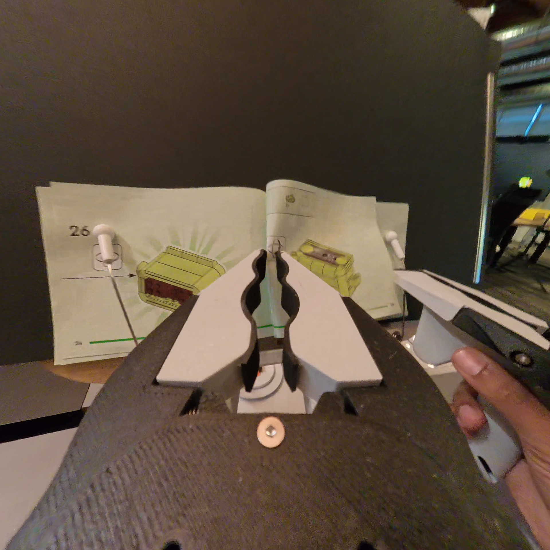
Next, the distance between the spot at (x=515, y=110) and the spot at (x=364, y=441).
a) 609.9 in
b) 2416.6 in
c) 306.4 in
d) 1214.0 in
c
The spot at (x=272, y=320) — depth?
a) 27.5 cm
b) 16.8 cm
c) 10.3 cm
b
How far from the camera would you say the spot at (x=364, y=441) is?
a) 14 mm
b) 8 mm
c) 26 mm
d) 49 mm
d
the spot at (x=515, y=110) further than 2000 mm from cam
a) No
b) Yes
b
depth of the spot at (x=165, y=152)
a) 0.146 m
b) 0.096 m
a
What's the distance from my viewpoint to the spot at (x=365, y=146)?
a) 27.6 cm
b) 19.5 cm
b
